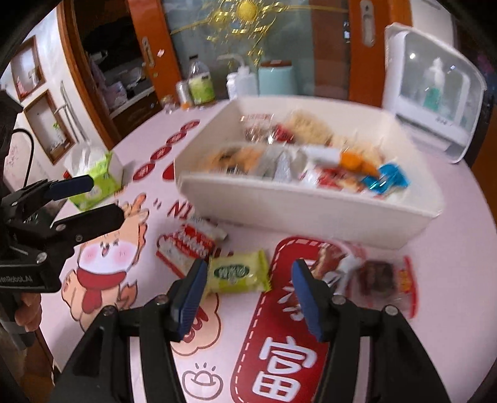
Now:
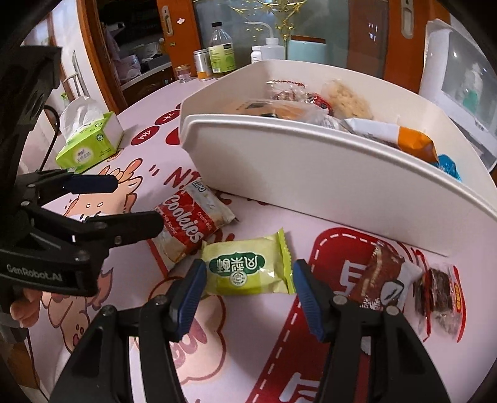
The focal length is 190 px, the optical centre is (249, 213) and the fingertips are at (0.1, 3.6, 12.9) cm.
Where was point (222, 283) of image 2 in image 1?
[221, 285]
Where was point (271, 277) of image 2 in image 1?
[255, 280]
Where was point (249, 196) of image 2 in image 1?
[232, 220]
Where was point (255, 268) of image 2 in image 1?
[243, 274]
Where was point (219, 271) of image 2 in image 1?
[219, 277]
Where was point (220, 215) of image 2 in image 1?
[216, 236]
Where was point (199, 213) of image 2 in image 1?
[202, 238]
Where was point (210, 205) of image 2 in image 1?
[208, 231]
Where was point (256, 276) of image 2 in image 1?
[244, 279]
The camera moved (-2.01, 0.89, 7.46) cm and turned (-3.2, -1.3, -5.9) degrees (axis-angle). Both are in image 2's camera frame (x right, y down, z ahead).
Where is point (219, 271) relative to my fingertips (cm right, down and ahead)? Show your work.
Match in image 1: (219, 277)
Lens distortion: too large to triangulate
Depth ≈ 12.5 cm
Right of the camera ≈ -2.1 cm
Down from the camera ≈ 4.0 cm
From the fingertips = (right, down, depth) - fingertips = (-2.1, 4.0, 12.5) - (0.1, 3.6, 12.9) = (-2.2, 0.4, -0.4) cm
Between the fingers? maybe
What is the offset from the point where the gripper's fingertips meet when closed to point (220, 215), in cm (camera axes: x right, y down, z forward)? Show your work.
Match in image 1: (216, 236)
Lens distortion: small
With the camera's turn undone = (216, 236) rotated by (3.2, 1.3, 5.9) degrees = (219, 222)
Parallax in y = 222 - 215 = 7 px, too small to triangulate
Depth ≈ 15.5 cm
Right of the camera = (x - centre x) * depth / focal length = (220 - 249) * 15.5 / 190 = -2.4 cm
Down from the camera = (y - centre y) * depth / focal length = (215 - 213) * 15.5 / 190 = 0.2 cm
From the fingertips = (right, down, depth) - fingertips = (-2.4, 0.2, 15.5) - (0.1, 3.6, 12.9) = (-2.5, -3.4, 2.6) cm
Between the fingers? no
